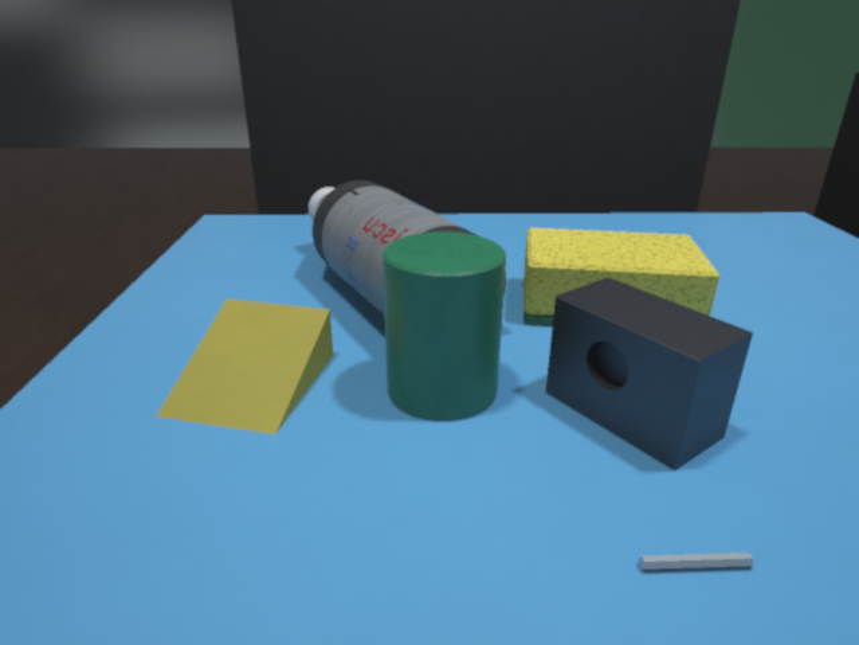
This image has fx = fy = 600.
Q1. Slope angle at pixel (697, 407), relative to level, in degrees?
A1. 90 deg

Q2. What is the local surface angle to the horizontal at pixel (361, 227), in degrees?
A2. 48 deg

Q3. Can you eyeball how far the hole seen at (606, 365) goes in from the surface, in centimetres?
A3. 0.7 cm

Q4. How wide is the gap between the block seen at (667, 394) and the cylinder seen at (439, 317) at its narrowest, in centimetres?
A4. 2.2 cm

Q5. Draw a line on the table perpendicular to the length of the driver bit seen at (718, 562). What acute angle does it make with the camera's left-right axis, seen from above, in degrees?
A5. 88 deg

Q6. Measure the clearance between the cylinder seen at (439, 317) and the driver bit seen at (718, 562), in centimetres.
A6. 9.2 cm

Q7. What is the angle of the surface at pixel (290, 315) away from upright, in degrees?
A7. 69 deg

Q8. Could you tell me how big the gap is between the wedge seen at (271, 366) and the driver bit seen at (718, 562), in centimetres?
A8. 14.7 cm

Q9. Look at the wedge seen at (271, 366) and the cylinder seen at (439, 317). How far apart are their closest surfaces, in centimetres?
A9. 3.5 cm

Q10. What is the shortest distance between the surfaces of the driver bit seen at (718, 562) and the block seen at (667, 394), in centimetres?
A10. 4.2 cm

